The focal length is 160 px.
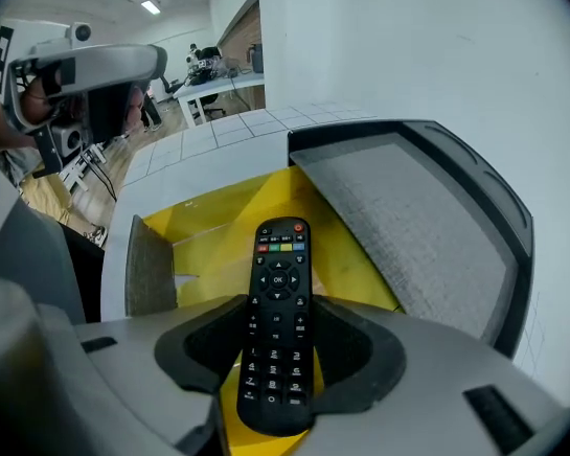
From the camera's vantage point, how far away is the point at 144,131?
201.6cm

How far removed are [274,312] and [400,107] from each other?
625mm

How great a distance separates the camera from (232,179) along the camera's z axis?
8.02 inches

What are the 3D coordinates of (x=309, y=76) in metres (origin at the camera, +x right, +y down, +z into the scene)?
(0.124, -0.723, 0.569)

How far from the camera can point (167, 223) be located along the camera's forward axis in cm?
12.3

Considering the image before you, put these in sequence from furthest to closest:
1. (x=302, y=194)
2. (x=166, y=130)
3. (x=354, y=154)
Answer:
1. (x=166, y=130)
2. (x=302, y=194)
3. (x=354, y=154)

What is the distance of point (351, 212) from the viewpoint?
96 millimetres

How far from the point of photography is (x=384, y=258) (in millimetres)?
82

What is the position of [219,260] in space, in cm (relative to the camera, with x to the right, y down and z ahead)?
(-6.1, 3.1, 14.0)

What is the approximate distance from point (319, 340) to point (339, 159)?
0.135m

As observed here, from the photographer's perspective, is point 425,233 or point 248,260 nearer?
point 425,233

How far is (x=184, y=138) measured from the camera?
273mm

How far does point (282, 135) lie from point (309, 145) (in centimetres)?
17.2

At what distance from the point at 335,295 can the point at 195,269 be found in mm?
128

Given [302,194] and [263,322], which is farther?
[302,194]

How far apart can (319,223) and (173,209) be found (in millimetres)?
138

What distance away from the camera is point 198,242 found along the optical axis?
0.148m

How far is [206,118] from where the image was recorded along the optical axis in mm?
1872

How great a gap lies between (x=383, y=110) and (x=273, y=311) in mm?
659

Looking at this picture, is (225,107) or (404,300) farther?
(225,107)

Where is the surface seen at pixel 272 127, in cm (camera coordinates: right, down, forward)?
(-2.4, -20.3, 28.2)

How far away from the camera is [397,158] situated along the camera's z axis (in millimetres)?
131

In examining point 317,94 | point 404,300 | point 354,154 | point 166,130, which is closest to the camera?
point 404,300
